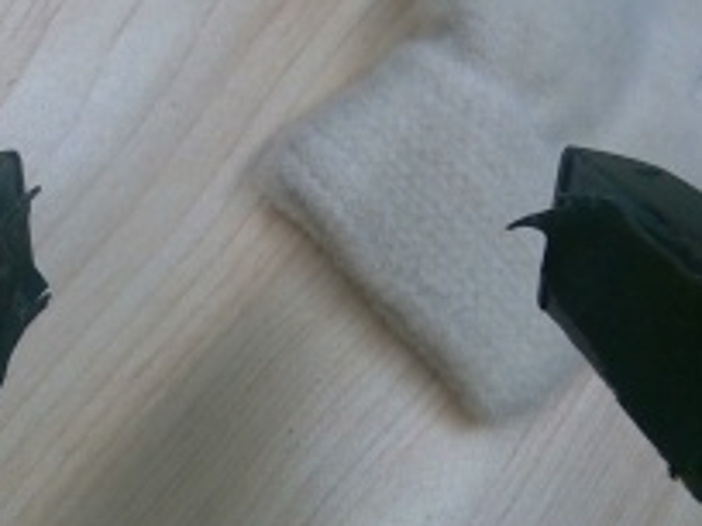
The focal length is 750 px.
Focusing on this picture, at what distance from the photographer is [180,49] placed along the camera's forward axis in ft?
0.57

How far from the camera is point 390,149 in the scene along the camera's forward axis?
158 mm

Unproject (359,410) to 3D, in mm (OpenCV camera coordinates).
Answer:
(1, 30, 158)

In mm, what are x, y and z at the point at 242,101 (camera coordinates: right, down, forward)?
(-26, -38, 173)

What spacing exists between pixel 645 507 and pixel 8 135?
0.517 ft

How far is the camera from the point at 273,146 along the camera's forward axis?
0.534 feet

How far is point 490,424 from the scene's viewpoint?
166 mm

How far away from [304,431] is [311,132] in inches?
2.44

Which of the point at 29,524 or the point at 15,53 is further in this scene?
the point at 15,53

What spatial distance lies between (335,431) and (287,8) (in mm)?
103

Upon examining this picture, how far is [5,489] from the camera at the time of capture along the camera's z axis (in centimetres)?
13.4

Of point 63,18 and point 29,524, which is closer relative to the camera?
point 29,524

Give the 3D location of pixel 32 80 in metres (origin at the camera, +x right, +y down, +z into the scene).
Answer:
(-0.073, -0.042, 0.160)

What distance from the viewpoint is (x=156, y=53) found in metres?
0.17

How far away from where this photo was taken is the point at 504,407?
0.16 meters

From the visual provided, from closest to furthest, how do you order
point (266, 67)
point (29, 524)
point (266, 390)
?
point (29, 524) < point (266, 390) < point (266, 67)

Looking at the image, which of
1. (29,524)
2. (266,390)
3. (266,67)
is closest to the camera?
(29,524)

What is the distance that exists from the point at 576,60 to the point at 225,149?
0.262ft

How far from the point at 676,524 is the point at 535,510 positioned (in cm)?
3.1

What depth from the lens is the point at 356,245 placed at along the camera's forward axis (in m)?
0.15

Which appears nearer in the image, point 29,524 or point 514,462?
point 29,524

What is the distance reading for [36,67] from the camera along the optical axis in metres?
0.16

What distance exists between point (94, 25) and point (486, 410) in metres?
0.12
